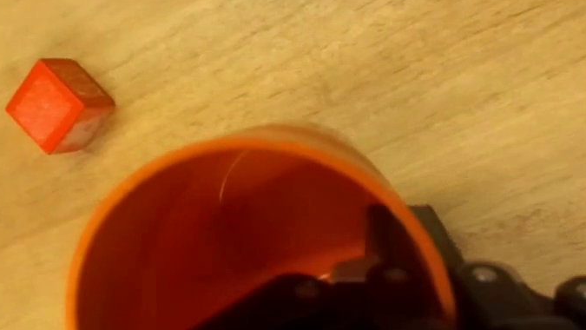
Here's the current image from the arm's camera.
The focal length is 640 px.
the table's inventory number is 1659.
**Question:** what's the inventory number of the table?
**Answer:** 1659

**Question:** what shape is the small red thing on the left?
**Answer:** a cube

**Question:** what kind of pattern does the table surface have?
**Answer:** wood grain

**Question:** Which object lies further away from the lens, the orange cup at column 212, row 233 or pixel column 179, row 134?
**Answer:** pixel column 179, row 134

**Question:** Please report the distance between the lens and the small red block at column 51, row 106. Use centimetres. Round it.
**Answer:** 33

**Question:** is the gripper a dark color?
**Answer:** yes, it's black

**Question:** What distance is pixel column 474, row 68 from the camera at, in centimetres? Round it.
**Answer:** 29

